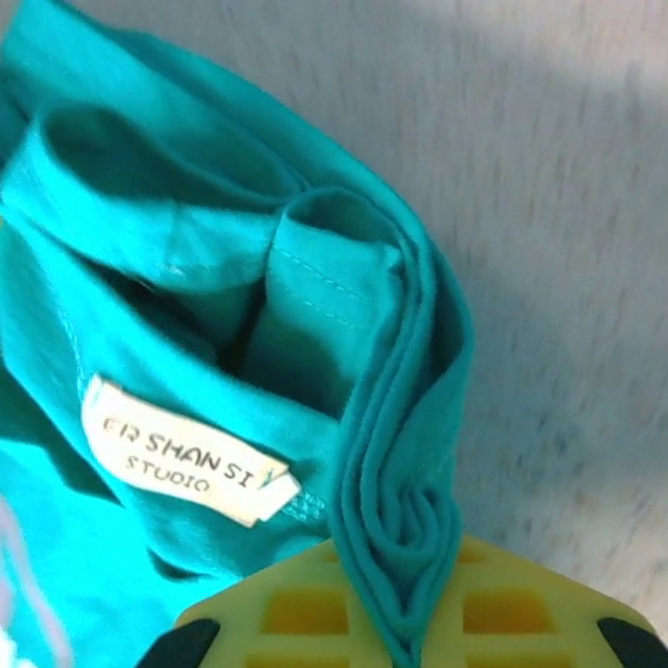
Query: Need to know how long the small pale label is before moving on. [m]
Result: 0.041 m
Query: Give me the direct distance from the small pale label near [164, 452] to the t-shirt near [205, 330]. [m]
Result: 0.025 m
